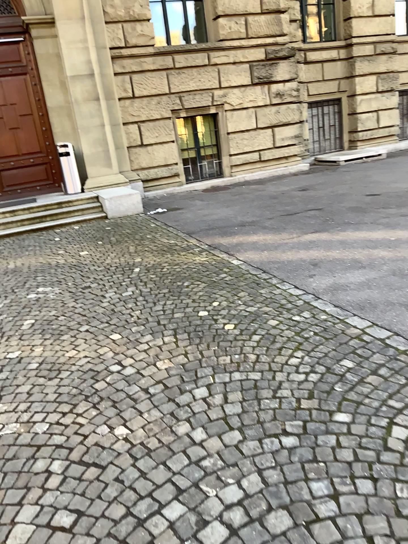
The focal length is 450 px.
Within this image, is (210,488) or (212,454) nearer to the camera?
(210,488)

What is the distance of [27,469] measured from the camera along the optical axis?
2.17m

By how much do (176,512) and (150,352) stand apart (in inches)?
53.7

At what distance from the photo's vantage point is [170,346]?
10.4 ft

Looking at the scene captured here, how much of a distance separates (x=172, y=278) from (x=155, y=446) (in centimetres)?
241

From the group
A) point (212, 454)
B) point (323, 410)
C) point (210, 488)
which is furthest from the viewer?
point (323, 410)

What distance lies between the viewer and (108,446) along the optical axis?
7.40 ft

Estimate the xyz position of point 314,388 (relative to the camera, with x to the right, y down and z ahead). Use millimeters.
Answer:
(612, 675, 2479)

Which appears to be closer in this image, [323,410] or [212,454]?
[212,454]

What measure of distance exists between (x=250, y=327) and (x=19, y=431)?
5.40 feet

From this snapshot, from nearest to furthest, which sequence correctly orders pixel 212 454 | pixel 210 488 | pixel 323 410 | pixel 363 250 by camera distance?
1. pixel 210 488
2. pixel 212 454
3. pixel 323 410
4. pixel 363 250

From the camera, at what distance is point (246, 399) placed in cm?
247

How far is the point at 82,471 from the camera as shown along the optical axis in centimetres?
210

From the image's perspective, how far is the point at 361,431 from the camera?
2119 mm

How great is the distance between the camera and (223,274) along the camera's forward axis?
14.6 feet

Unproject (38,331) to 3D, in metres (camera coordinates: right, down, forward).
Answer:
(-1.36, 0.54, 3.72)

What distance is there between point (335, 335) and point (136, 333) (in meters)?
1.45

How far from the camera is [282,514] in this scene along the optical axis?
1754 millimetres

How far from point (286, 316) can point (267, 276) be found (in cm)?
90

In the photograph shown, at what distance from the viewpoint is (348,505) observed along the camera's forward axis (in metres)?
1.75

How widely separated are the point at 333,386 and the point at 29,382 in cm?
191

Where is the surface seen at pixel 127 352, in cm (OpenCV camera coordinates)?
(-53, 61, 315)
